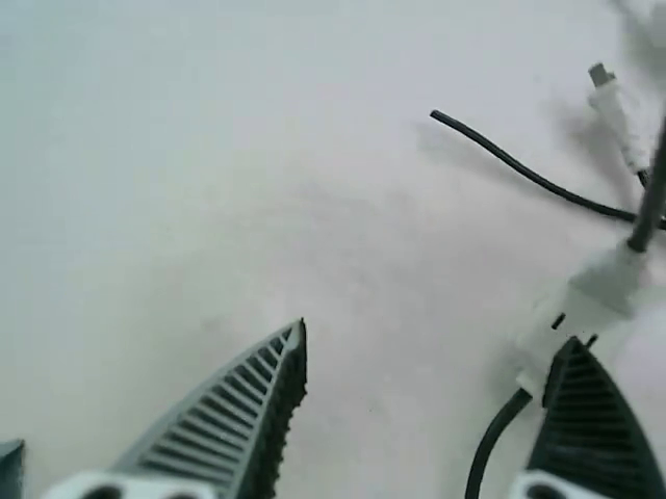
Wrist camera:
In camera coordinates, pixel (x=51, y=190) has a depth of 299 mm.
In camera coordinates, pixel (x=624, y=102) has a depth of 195 mm.
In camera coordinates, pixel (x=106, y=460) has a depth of 217 mm.
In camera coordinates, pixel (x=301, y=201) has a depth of 241 mm.
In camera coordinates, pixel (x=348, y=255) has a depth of 221 mm.
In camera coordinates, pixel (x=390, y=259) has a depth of 214 mm.
